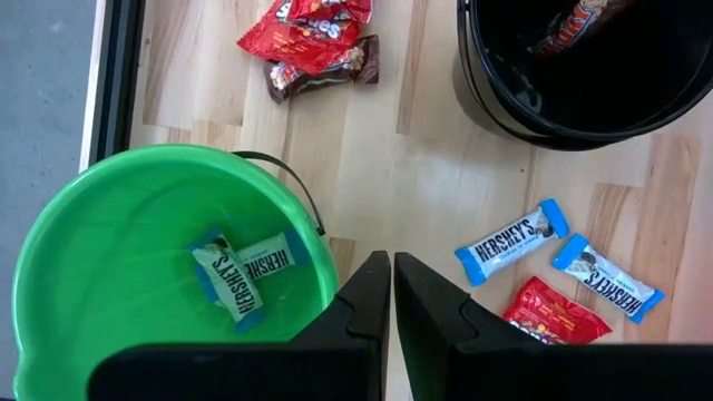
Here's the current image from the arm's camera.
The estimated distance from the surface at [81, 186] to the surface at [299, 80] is 6.6 inches.
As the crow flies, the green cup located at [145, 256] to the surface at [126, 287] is 1.0 inches.
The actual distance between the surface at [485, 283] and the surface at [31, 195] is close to 58.0 inches.
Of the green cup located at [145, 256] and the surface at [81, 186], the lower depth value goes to the surface at [81, 186].
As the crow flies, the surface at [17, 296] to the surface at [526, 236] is 13.2 inches.
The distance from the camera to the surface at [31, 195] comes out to 46.3 inches.
